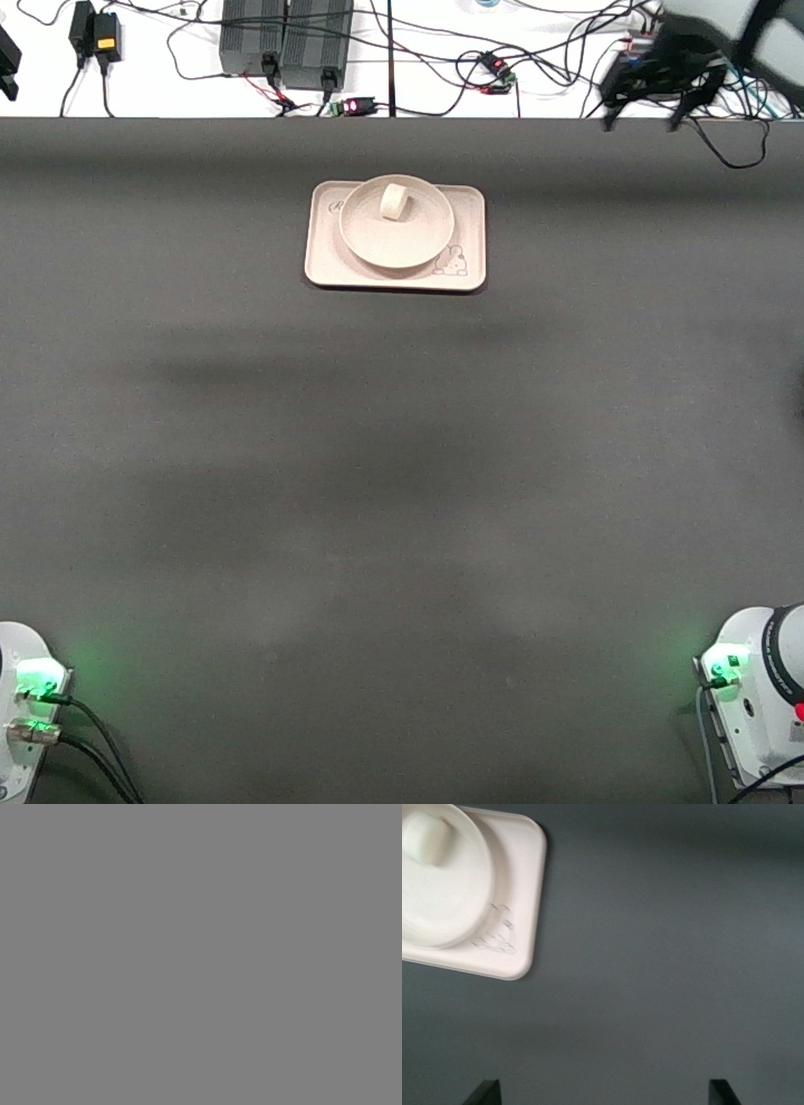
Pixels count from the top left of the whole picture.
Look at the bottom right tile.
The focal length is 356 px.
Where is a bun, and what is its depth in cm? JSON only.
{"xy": [427, 840], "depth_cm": 47.1}
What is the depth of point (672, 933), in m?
0.48
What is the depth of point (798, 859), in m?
0.45
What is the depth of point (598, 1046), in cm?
50.8
